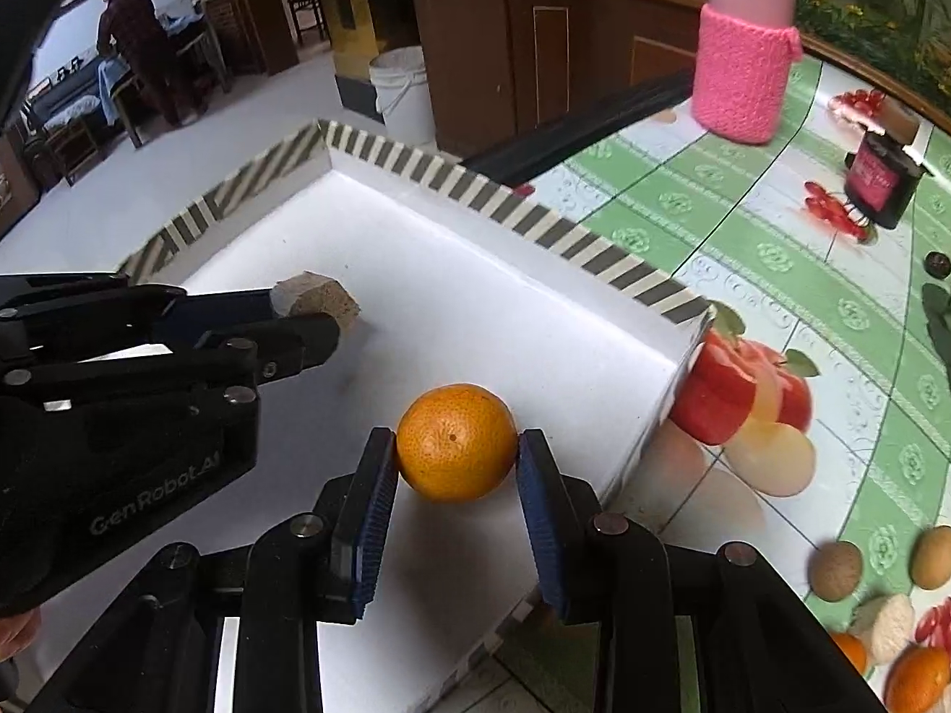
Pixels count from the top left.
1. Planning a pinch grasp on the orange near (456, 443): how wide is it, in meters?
0.031 m, roughly.
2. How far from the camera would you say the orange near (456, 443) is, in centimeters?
I'd estimate 10.7 cm.
